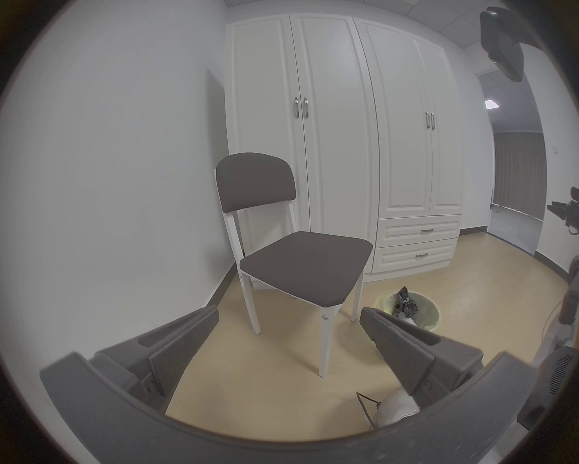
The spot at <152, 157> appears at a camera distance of 47cm.
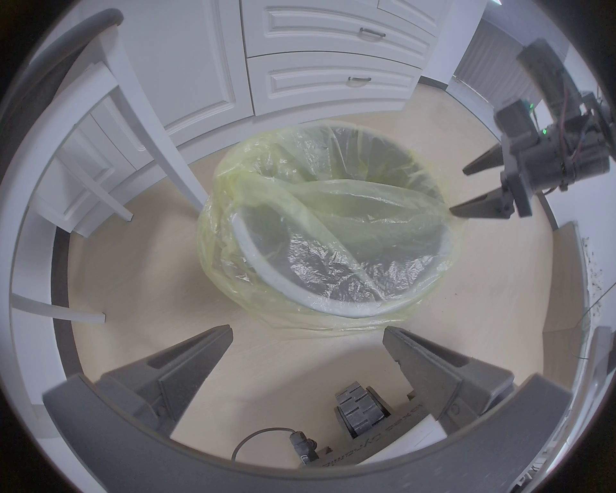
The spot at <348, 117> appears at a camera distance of 58cm.
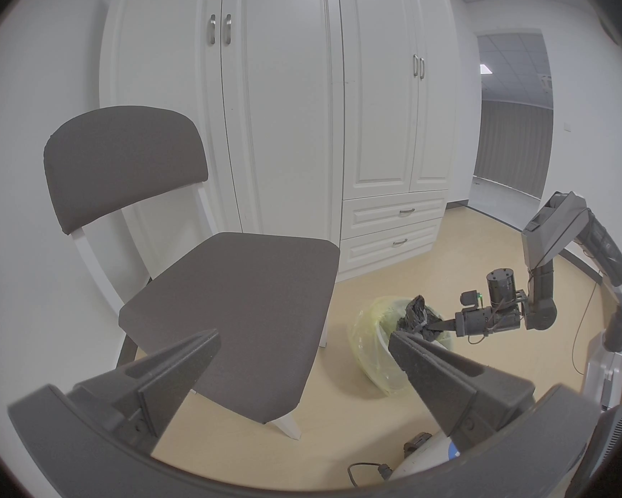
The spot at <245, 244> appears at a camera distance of 45cm.
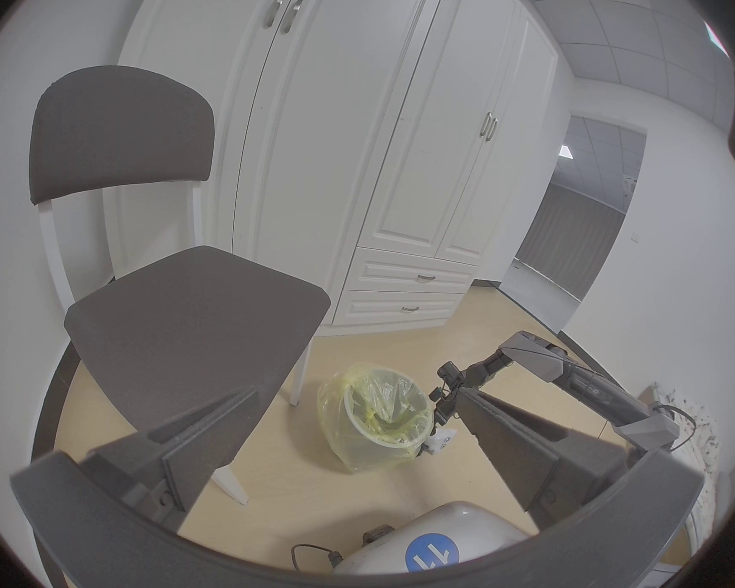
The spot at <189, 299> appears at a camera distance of 29cm.
